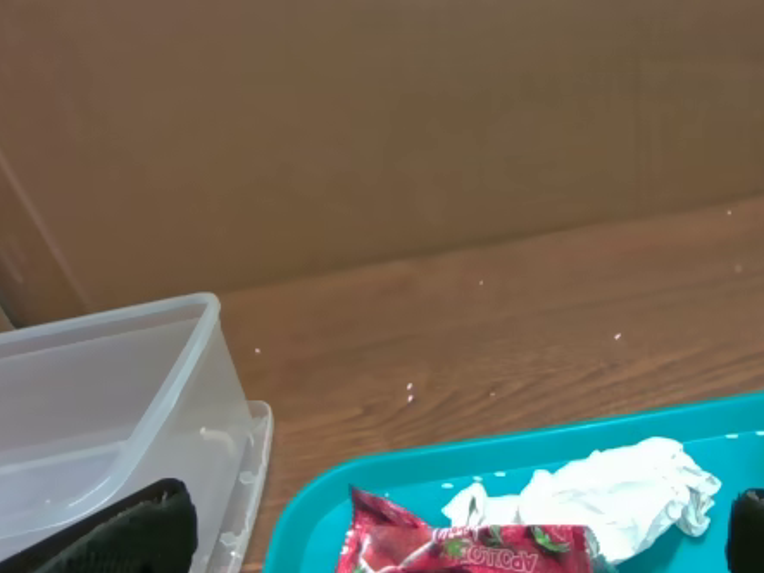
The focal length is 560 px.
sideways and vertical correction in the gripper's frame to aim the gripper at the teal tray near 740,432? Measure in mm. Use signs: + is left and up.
[-159, -131]

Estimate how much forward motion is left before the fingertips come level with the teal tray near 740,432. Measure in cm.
18.8

